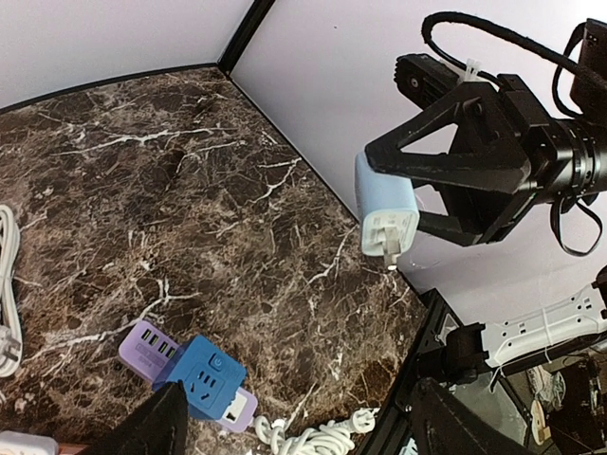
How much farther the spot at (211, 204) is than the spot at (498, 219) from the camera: thirty centimetres.
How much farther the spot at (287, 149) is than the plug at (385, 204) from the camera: fifty centimetres.
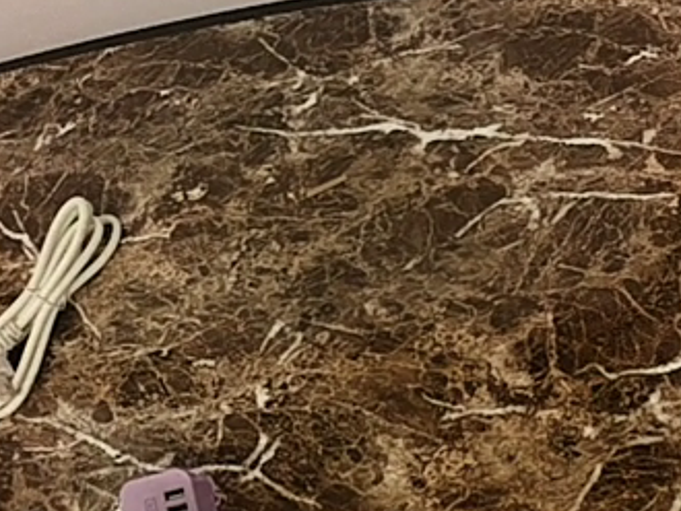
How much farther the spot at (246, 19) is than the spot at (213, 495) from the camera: seventeen centimetres.
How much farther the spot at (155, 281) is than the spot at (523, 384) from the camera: nine centimetres.
